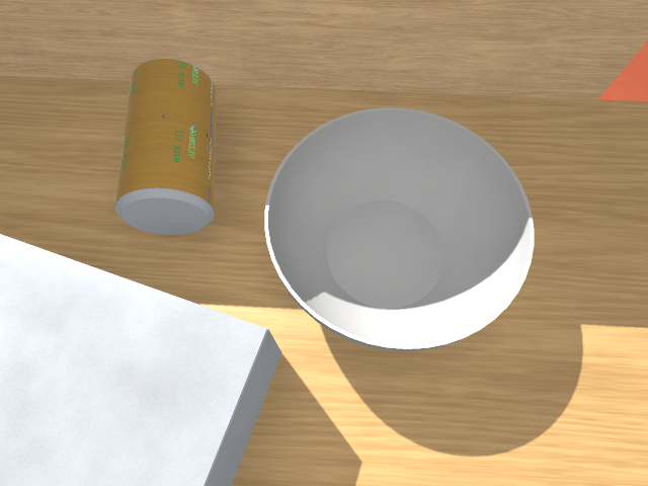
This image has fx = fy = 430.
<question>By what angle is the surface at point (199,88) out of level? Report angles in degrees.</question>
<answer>54</answer>
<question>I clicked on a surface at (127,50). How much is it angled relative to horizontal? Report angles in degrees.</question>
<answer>90</answer>
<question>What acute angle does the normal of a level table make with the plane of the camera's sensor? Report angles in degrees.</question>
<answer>67</answer>
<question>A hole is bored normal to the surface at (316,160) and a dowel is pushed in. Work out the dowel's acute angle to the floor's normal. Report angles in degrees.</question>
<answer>69</answer>
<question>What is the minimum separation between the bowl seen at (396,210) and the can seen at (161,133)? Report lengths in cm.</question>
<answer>5</answer>
